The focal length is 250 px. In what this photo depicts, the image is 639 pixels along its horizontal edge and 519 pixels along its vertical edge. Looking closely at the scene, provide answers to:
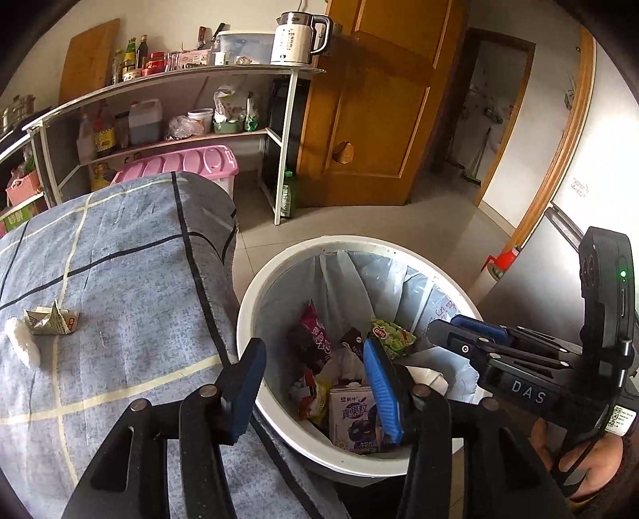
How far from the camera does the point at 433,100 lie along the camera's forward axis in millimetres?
974

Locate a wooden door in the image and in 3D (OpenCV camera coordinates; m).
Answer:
(375, 100), at (0.283, -0.864, 0.926)

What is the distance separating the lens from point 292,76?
651 millimetres

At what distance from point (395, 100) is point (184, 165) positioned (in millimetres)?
1037

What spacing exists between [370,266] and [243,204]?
3.595 ft

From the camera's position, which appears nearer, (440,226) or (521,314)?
(521,314)

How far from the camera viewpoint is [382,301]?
12.34 inches

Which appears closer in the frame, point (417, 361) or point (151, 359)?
point (151, 359)

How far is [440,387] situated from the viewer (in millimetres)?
207

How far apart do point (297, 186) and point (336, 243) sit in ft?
3.282

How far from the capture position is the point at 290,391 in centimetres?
22.0

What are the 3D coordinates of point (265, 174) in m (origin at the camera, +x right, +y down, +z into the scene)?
(-0.280, -0.579, 1.244)

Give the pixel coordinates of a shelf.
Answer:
(167, 78)

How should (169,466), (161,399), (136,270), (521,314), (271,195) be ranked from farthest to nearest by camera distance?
(271,195) → (521,314) → (136,270) → (161,399) → (169,466)

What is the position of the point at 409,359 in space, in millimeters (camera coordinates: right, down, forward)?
(124, 108, 302)

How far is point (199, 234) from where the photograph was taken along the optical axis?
25.1cm

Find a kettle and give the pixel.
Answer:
(297, 38)

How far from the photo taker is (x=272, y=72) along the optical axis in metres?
0.718

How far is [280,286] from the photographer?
0.771 ft

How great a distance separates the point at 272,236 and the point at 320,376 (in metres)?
0.904
